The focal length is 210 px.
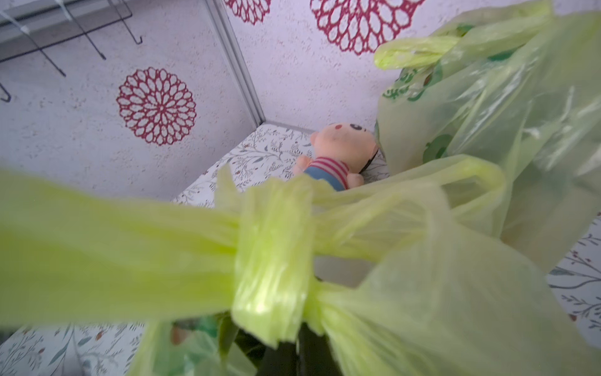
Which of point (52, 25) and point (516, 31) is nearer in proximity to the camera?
point (516, 31)

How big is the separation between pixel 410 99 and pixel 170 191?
0.62 metres

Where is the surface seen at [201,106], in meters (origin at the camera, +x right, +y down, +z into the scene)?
(-0.279, -0.216, 0.587)

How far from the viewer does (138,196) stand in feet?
1.77

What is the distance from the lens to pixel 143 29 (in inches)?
17.52

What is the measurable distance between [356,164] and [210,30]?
51.4 cm

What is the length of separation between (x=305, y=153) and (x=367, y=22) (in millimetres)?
266

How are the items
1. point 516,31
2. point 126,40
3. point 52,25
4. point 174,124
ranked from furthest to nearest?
point 174,124, point 126,40, point 52,25, point 516,31

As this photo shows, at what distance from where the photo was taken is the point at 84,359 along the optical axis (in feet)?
1.07

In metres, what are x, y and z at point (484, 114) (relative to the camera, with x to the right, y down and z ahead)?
(0.124, -0.046, 0.143)

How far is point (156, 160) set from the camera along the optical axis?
1.786 feet

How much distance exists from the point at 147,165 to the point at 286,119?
0.40 meters

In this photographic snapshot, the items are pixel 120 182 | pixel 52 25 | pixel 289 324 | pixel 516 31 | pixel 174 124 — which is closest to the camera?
pixel 289 324

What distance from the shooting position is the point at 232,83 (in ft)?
2.08

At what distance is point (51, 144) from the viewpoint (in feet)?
1.31

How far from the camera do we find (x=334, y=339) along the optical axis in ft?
0.23

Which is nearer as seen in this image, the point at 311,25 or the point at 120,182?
the point at 311,25

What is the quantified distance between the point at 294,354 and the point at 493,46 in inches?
8.57

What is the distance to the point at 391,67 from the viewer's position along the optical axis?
22.9 centimetres

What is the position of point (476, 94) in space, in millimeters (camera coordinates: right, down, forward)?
(122, -60, 146)

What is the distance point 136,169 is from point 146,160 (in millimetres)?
29

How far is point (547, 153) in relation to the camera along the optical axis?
131 mm

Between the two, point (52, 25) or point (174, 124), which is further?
point (174, 124)
